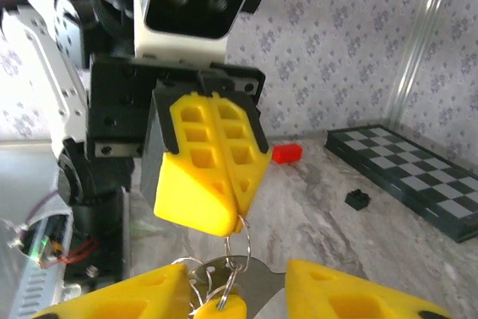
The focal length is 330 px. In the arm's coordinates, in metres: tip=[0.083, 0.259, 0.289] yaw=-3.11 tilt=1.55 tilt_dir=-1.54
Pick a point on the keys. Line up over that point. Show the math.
Keys: pixel (220, 317)
Spot straight below the gripper: below the picture
Offset right in the picture ≈ -0.003 m
Offset up in the picture ≈ 0.012 m
Picture right, in the arm's axes = (cos(yaw), sin(yaw)) = (cos(-3.11), sin(-3.11)) = (-1.000, -0.032)
Picture up, in the arm's axes = (-sin(yaw), cos(yaw)) = (0.032, -1.000)
Move = offset right * picture right + offset up * picture up = -0.003 * (-1.000, -0.032) + 0.012 * (0.032, -1.000) = (0.003, -0.012) m
Target = tip + move = (0.083, 0.259) + (0.003, -0.012) = (0.086, 0.247) m
Length of the move = sqrt(0.003^2 + (-0.012)^2) = 0.012 m
Lined up before the move (within 0.02 m)? 0.012 < 0.02, so yes
